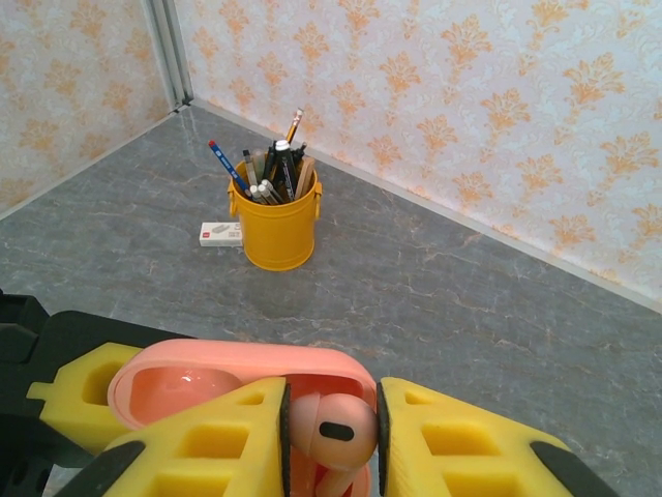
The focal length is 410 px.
What's farther from the viewpoint: the yellow cup at column 274, row 222 or the salmon-pink earbud at column 333, row 429?
the yellow cup
What's farther from the viewpoint: the open salmon-pink charging case at column 181, row 388 or the small white box at column 219, row 234?
the small white box
What's farther from the viewpoint: the surface at column 349, row 174 or the surface at column 643, row 28?
the surface at column 349, row 174
What's farther from the viewpoint: the surface at column 507, row 208 or the surface at column 637, row 110?
the surface at column 507, row 208
What's farther from the viewpoint: the surface at column 379, row 98 or the surface at column 635, row 75?
the surface at column 379, row 98
Tell me how far into the scene the surface at column 312, row 96 sits, measured from the camera.
63.6 centimetres
